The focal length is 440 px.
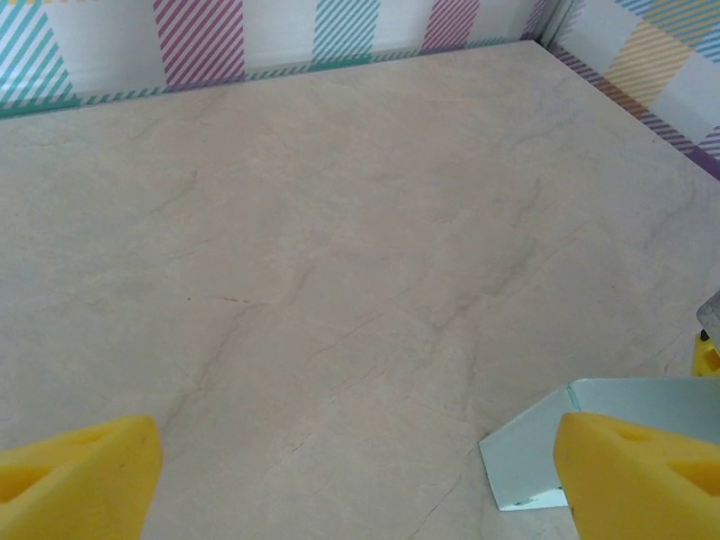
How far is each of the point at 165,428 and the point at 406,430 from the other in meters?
0.15

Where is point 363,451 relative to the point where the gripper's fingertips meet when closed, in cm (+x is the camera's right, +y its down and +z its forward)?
(0.6, 7.7, 18.1)

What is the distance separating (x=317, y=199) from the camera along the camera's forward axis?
1.302ft

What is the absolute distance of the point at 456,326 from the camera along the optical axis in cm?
34.2

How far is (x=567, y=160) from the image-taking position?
505 millimetres

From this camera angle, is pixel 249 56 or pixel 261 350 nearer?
pixel 261 350

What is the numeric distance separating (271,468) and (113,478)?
199 millimetres

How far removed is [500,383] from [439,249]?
125 millimetres

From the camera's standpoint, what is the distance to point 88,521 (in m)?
0.07

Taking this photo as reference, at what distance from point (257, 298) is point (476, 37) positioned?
0.56m

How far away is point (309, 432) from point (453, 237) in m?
0.21

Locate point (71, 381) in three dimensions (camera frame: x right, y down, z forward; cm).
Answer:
(-17.3, 6.8, 26.8)

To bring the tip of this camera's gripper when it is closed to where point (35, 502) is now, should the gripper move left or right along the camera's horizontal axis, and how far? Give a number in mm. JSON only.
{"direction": "left", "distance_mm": 44}

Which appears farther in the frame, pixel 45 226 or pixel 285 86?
pixel 285 86

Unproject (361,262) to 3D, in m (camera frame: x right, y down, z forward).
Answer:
(0.007, -0.007, 0.363)

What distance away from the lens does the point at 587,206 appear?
0.46m

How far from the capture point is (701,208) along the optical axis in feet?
1.63

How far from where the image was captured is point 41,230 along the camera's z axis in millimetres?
328

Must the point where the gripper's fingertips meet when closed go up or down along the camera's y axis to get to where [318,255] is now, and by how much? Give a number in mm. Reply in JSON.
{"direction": "up", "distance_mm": 48}

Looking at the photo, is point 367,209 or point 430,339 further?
point 367,209

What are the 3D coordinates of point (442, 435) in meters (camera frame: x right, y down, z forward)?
(0.058, 0.108, 0.289)

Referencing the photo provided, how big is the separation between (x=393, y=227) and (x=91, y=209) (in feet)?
0.81

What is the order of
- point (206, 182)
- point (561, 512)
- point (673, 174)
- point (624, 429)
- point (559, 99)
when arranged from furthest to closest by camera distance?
point (559, 99)
point (673, 174)
point (206, 182)
point (561, 512)
point (624, 429)

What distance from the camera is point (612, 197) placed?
1.567 feet

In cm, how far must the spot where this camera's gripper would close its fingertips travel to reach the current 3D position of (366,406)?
20.6

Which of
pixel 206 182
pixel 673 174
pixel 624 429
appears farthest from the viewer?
pixel 673 174

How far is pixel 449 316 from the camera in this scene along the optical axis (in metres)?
0.35
